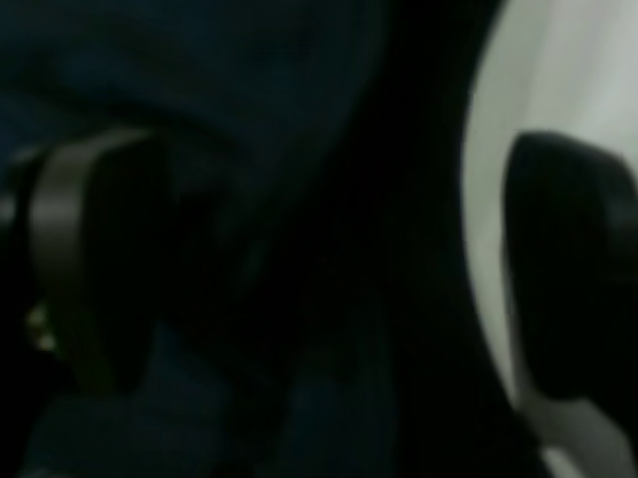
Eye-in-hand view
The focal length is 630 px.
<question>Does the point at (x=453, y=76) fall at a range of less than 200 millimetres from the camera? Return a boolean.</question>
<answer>true</answer>
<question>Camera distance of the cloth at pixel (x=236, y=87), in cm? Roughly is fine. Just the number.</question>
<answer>15</answer>
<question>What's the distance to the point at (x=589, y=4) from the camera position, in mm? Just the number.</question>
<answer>137</answer>
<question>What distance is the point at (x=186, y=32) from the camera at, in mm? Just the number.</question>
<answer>152</answer>
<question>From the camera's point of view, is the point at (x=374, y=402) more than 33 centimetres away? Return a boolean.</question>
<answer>false</answer>
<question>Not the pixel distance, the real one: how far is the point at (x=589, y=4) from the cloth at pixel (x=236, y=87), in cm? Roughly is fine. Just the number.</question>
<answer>8</answer>
